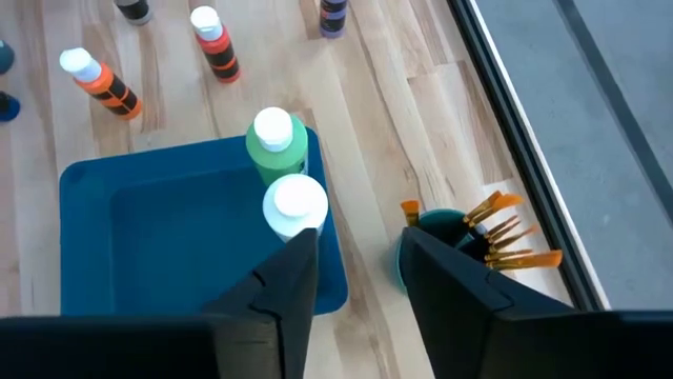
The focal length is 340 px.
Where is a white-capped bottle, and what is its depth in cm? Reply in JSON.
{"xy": [297, 205], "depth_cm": 23.4}
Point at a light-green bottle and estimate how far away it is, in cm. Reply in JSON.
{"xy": [279, 142], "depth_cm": 24.8}
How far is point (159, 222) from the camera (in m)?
0.39
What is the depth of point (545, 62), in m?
1.47
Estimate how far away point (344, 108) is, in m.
0.43
